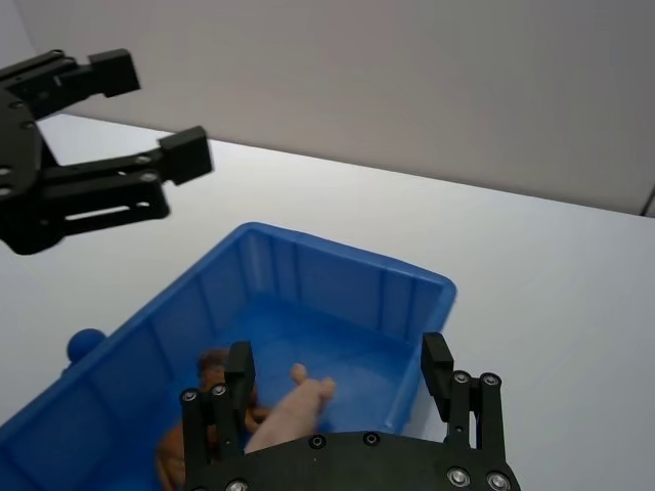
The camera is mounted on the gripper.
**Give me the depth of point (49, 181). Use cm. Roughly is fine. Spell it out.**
fourteen centimetres

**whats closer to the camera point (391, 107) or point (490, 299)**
point (490, 299)

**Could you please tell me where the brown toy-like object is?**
It is inside the blue container, next to a pale pinkish object.

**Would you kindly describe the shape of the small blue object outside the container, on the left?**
The part that can be seen looks rounded, like a ball or knob.

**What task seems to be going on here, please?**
Robot grippers handling toy-like objects

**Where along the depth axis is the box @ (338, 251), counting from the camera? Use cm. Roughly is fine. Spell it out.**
thirty-one centimetres

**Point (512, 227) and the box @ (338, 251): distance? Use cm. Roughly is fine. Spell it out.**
twenty-four centimetres

